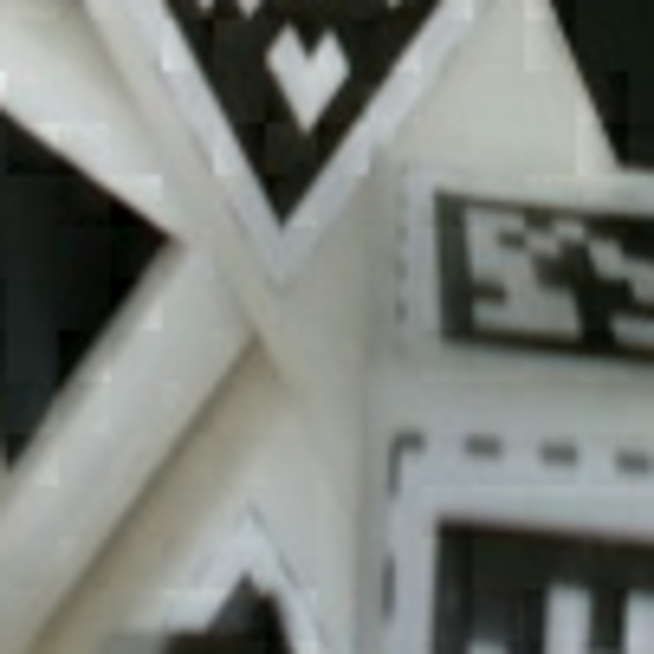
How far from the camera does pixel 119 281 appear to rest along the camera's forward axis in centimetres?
20.1

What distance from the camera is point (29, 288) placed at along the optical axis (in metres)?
0.20

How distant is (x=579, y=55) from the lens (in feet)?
0.62

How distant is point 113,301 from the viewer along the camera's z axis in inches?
7.96

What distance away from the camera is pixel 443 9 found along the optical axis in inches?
4.37

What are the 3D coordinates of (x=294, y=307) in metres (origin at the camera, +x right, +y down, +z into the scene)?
(-0.004, -0.001, 0.118)

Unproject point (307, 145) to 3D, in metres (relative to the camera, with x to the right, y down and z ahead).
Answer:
(-0.002, -0.011, 0.115)

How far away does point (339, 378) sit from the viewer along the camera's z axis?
12.0 centimetres

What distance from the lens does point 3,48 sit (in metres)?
0.12

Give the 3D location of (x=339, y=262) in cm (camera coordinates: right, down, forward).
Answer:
(0.1, -0.4, 11.7)

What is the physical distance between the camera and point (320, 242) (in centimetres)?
11.7

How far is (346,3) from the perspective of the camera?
111 millimetres

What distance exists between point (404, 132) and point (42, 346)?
0.11 metres
